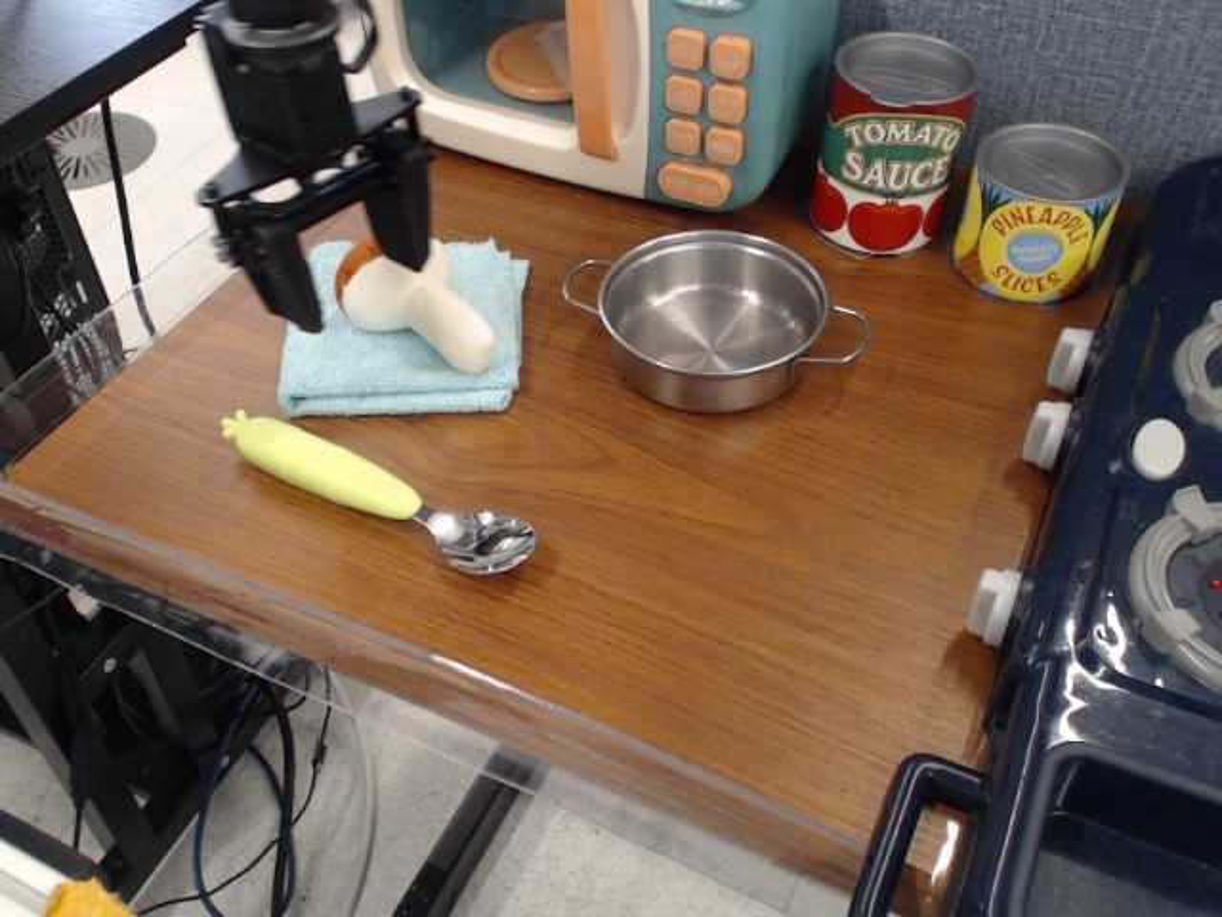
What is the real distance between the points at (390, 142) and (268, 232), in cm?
6.8
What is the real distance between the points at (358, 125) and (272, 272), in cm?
6.4
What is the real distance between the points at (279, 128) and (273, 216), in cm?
3.1
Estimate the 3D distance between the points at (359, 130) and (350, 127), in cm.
0.8
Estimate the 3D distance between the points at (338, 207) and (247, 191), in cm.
4.4
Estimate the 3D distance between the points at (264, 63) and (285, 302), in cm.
8.6
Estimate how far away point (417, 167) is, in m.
0.458
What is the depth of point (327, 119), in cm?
42.0
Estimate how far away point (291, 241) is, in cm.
42.4
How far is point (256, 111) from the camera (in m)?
0.420
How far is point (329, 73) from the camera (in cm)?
41.3
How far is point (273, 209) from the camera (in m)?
0.433
